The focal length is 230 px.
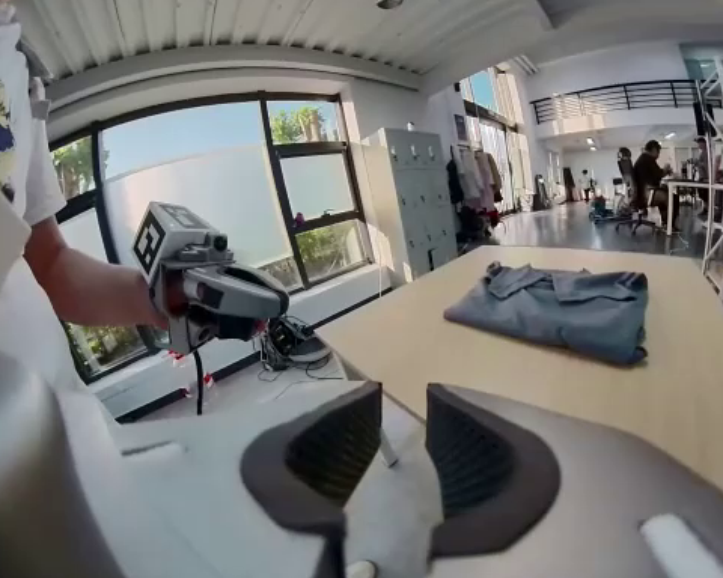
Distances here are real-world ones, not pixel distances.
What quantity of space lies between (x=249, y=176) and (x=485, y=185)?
3252mm

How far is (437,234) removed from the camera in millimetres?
2518

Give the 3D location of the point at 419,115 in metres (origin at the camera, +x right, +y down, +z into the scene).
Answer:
(0.735, -2.469, 2.611)

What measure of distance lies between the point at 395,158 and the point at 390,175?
0.591 feet

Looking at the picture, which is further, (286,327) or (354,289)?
(354,289)

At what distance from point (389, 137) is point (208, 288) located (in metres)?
2.34

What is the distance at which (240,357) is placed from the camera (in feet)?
6.65

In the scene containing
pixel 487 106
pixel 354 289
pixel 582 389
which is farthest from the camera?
pixel 487 106

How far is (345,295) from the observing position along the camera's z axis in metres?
2.52

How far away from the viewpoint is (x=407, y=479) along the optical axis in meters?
0.82

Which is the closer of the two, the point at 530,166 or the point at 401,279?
the point at 401,279

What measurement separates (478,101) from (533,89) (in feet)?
10.24

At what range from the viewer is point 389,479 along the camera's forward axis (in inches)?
33.32

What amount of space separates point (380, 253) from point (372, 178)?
89.5 cm

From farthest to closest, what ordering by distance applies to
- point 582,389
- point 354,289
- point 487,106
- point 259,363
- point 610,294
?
point 487,106 → point 354,289 → point 259,363 → point 610,294 → point 582,389

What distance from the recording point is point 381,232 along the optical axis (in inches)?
101.06

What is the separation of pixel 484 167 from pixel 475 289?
3.38 metres

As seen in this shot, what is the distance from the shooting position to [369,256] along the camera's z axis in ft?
9.61

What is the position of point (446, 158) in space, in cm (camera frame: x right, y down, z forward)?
(122.4, -196.6, 290.9)

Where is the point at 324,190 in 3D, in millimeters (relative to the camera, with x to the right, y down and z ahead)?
(-451, -1127, 2499)

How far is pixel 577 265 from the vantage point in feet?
1.91

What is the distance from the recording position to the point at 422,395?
0.35m

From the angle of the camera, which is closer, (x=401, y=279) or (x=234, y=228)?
(x=234, y=228)
